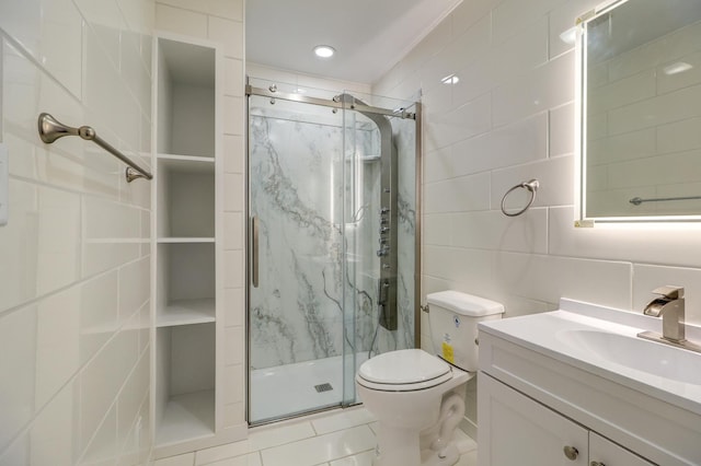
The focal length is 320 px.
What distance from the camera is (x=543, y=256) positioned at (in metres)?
1.30

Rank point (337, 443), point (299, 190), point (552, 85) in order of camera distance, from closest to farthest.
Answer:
point (552, 85), point (337, 443), point (299, 190)

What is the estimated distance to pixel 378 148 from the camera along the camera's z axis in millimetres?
2248

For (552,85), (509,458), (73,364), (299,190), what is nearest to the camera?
(73,364)

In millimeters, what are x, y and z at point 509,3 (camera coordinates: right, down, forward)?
(729, -1050, 1447)

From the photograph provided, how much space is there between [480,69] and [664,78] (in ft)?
2.68

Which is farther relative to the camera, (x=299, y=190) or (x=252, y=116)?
(x=299, y=190)

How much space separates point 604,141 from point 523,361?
0.82 m

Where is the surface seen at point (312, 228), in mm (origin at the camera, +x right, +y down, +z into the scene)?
(-291, -38, 2434)

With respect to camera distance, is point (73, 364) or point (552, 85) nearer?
point (73, 364)

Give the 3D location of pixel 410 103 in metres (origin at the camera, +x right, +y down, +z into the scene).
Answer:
(0.41, -0.88, 2.15)

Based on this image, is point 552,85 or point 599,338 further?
point 552,85

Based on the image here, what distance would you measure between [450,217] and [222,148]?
1.29m

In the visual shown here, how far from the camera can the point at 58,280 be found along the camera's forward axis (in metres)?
0.62

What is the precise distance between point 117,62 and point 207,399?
5.78ft

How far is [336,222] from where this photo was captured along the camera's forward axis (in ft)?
7.82

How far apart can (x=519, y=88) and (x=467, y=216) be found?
64cm

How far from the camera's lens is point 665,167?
0.96 meters

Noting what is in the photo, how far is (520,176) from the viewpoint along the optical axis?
1.39 meters

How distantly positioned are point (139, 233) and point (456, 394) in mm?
1635

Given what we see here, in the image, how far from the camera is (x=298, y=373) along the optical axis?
232 cm

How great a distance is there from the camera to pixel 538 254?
132 centimetres

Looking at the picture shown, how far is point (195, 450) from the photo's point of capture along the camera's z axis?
5.14 feet
